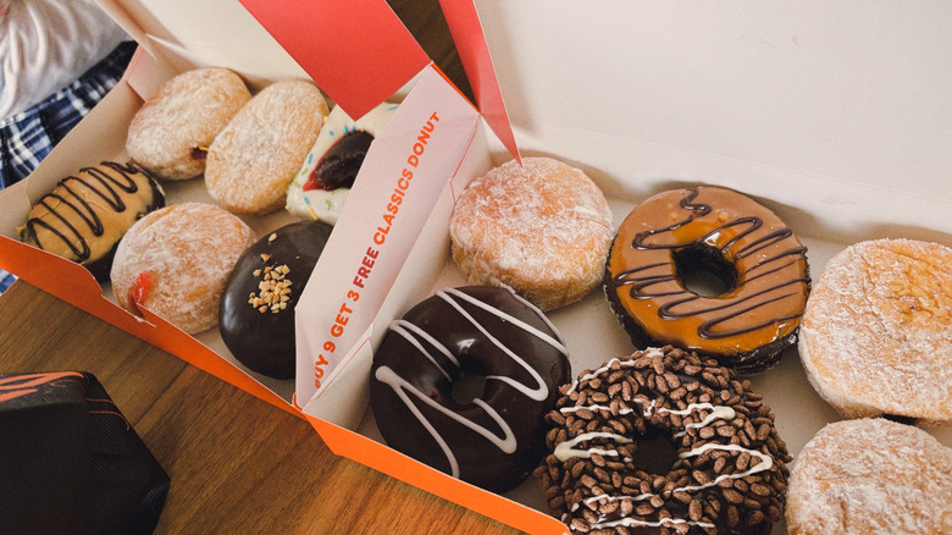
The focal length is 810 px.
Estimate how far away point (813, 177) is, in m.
0.367
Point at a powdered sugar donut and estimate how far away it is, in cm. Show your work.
Location: (883, 330)
Edges: (883, 413), (885, 240)
Span in pixels = sqrt((885 - 883)^2 + (413 - 240)^2) = 173 px
Real span: about 7.2 cm
Depth = focal length * real span / span in pixels = 810 * 7.2 / 173 = 33.7 cm
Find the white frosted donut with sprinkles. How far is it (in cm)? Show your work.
Location: (335, 163)
Edges: (299, 216), (383, 103)
Span in pixels = sqrt((383 - 299)^2 + (216 - 103)^2) = 141 px
Real span: about 7.8 cm
Depth = focal length * real span / span in pixels = 810 * 7.8 / 141 = 44.8 cm
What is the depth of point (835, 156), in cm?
35.2
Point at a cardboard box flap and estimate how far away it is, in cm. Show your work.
Location: (378, 227)
Edges: (295, 401), (449, 83)
Span in pixels = sqrt((449 - 295)^2 + (401 - 83)^2) = 353 px
Real span: about 16.3 cm
Depth = focal length * real span / span in pixels = 810 * 16.3 / 353 = 37.4 cm
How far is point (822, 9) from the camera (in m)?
0.306
